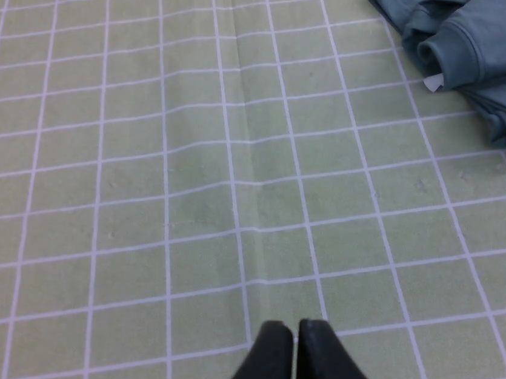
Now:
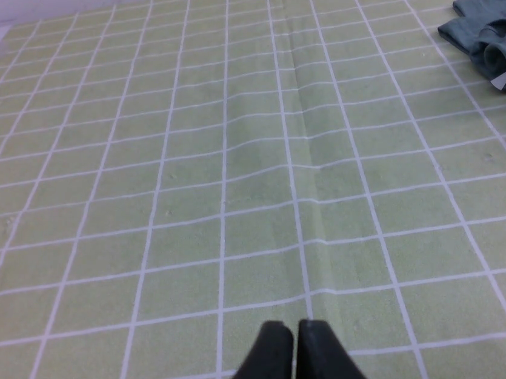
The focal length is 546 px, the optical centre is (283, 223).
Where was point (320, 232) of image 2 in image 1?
[262, 268]
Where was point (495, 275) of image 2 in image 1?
[414, 328]
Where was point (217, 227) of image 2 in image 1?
[162, 256]
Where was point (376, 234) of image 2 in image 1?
[313, 274]
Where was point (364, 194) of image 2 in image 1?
[304, 224]
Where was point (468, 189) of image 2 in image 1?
[399, 223]
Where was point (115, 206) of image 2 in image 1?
[55, 221]
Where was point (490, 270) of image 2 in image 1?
[410, 321]
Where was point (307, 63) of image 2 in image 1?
[250, 33]
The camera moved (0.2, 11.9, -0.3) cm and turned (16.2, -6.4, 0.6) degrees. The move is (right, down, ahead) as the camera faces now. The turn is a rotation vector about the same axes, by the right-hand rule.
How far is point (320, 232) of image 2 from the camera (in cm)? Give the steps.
In image 1: (262, 268)
Lens distortion: small
With the camera's turn undone = (262, 268) rotated by (-16.2, 6.4, -0.6) degrees = (325, 432)
Shift in y = 432 - 232 = 200 px
Pixels from centre = 432 - 223 = 209 px
Depth = (focal length * move down - pixels from centre * move ahead) / shift = (546 * 11.9 - 209 * (-0.3)) / 200 = (6497.4 - (-62.7)) / 200 = 6560.1 / 200 = 32.8 cm
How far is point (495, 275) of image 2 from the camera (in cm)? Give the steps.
In image 1: (414, 328)
Lens distortion: small
With the camera's turn undone = (414, 328) rotated by (-16.2, 6.4, -0.6) degrees = (501, 508)
Shift in y = 508 - 275 = 233 px
Pixels from centre = 508 - 223 = 285 px
Depth = (focal length * move down - pixels from centre * move ahead) / shift = (546 * 11.9 - 285 * (-0.3)) / 233 = (6497.4 - (-85.5)) / 233 = 6582.9 / 233 = 28.3 cm
